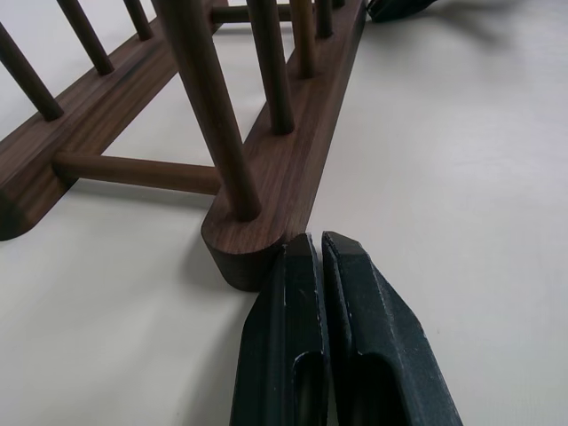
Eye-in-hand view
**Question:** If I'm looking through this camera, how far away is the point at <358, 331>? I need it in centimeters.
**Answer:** 6.1 cm

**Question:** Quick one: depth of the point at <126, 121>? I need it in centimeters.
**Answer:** 17.7 cm

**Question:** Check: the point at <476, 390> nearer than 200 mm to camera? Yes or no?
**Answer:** yes

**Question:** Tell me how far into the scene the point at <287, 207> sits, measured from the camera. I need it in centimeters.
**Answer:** 9.5 cm

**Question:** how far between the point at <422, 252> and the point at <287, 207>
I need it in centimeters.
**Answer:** 4.6 cm

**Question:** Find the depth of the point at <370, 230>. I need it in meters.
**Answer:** 0.117 m

